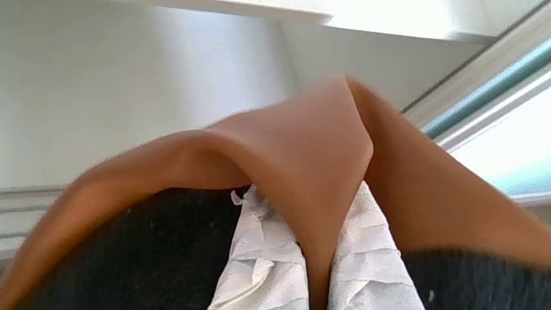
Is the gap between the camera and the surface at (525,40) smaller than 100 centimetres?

Yes

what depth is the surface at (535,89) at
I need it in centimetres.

Its depth is about 66 centimetres.

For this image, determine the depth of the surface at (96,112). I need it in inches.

It's roughly 35 inches from the lens.

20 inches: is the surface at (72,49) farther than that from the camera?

Yes

